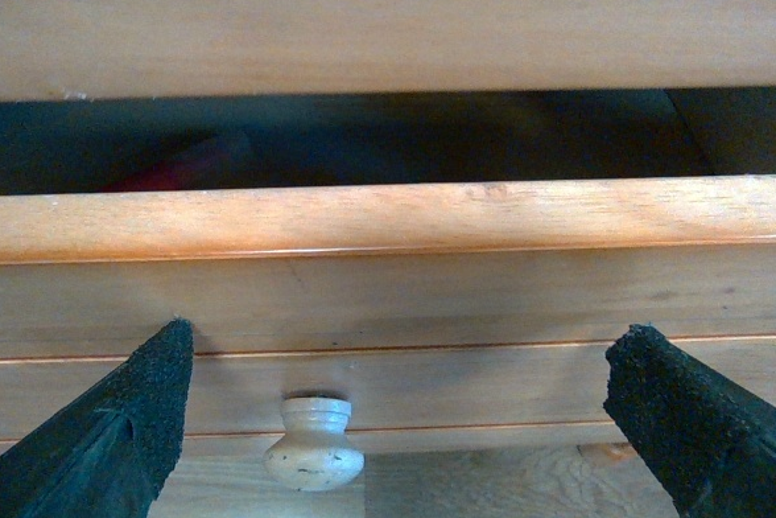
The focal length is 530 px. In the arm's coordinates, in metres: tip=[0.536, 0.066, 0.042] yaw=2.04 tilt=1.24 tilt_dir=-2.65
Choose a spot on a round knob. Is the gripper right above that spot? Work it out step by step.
Round knob: at (316, 443)
Spot straight below the gripper: (396, 337)
Offset right in the image ≈ -0.018 m
Offset up in the image ≈ -0.009 m
Image right, in the arm's axes = (cos(yaw), sin(yaw)) = (cos(2.04), sin(2.04)) = (-0.452, 0.892)
Image up, in the arm's axes = (-sin(yaw), cos(yaw)) = (-0.892, -0.452)
Move = offset right * image right + offset up * image up = -0.018 * (-0.452, 0.892) + (-0.009) * (-0.892, -0.452) = (0.016, -0.012) m
Goal = tip + move = (0.536, 0.066) + (0.016, -0.012) = (0.552, 0.054) m
Length of the move = sqrt(0.016^2 + (-0.012)^2) = 0.02000 m
Lined up (within 0.02 m)? 0.02000 >= 0.02, so no
